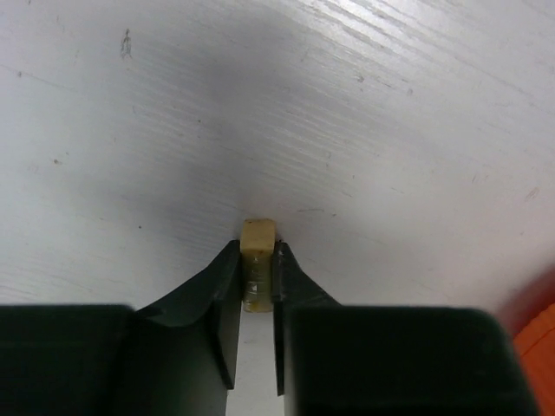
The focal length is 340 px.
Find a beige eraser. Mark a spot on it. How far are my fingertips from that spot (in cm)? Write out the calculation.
Where the fingertips would meet: at (258, 249), depth ≈ 14.9 cm
Beige eraser: at (258, 231), depth ≈ 13.9 cm
Ahead = object depth − fingertip depth = 13.9 − 14.9 = -1.0 cm
Right of the fingertips ≈ 0.0 cm
Down from the fingertips ≈ -0.8 cm
Distance = √(ahead² + right² + down²) = √((-1.0)² + 0.0² + (-0.8)²) = 1.3 cm
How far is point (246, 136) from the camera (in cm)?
12.8
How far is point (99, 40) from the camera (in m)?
0.112
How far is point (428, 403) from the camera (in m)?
0.028
